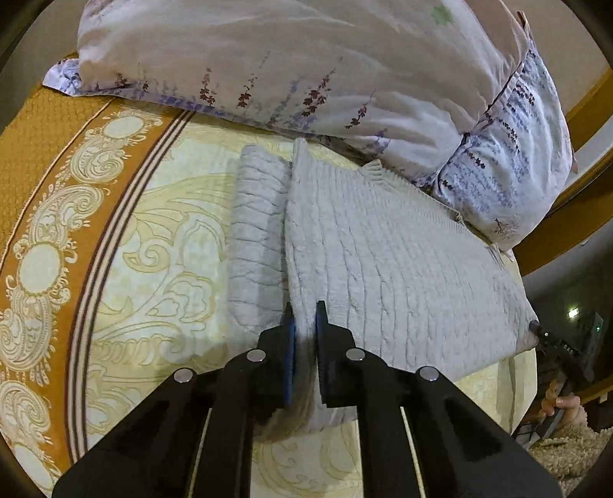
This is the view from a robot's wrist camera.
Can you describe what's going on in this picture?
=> A light grey knitted garment lies on a patterned yellow and orange bedspread near floral pillows, with a black gripper pinching it in front and another hand-held device at its right edge.
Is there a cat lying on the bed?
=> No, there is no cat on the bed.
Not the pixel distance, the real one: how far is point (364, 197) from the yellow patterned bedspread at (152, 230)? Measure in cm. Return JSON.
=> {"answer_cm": 18.5}
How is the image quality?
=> Clear overall, with a darker right edge
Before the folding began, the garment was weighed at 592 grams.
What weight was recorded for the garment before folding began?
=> 592 grams
